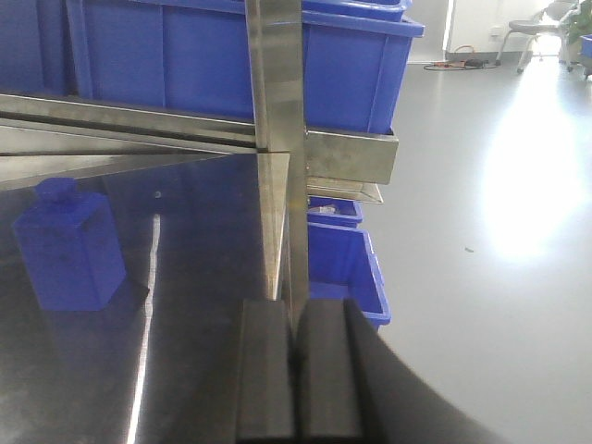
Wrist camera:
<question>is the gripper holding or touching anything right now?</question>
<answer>nothing that I can see</answer>
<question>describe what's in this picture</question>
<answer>A metal-framed rack with blue plastic bins on it, a blue jug-like container on a dark surface at left, another blue bin lower down, and a shiny grey floor with chair legs in the back.</answer>
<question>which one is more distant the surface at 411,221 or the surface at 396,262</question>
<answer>The surface at 411,221.</answer>
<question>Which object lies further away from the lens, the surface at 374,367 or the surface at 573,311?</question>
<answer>The surface at 573,311.</answer>
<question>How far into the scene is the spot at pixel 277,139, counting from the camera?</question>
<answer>0.6m.</answer>
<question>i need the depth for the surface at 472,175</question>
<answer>2.1m.</answer>
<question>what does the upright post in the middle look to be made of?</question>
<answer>metal, probably steel or aluminum</answer>
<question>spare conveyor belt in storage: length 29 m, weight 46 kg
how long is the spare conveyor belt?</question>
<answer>29 m</answer>
